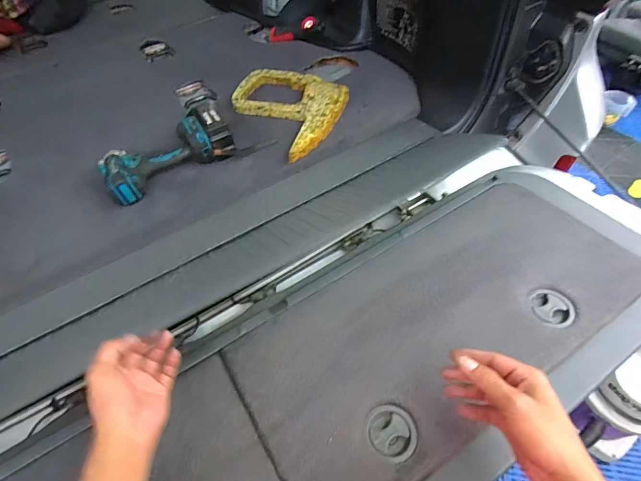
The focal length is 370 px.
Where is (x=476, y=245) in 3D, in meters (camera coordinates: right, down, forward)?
(0.243, 0.008, 0.579)

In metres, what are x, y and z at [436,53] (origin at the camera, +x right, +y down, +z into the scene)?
(0.233, -0.376, 0.748)

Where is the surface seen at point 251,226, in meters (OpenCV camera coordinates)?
(-0.116, -0.023, 0.628)

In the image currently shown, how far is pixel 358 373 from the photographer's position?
468mm

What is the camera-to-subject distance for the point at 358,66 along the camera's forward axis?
0.925 meters

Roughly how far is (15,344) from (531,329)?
0.707 metres

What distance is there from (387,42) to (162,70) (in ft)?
2.036

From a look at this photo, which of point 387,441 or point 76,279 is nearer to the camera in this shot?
point 387,441

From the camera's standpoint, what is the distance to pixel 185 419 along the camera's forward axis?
45.6 cm

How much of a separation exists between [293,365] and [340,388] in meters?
0.069

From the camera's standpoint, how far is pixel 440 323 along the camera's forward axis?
1.623 ft

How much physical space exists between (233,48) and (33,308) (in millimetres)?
837

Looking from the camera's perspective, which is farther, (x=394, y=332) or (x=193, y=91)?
(x=193, y=91)

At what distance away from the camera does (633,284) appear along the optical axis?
0.503m

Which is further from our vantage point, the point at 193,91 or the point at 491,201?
the point at 193,91

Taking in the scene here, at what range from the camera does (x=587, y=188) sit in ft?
2.178

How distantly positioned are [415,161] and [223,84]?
21.65 inches

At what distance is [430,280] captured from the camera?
0.537 m

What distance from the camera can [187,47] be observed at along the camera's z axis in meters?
1.109

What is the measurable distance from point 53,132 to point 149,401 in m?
0.798

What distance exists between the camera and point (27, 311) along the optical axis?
0.570 meters

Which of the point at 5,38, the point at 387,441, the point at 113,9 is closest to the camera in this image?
the point at 387,441

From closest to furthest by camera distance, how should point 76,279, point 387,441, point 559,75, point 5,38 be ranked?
point 387,441
point 76,279
point 559,75
point 5,38
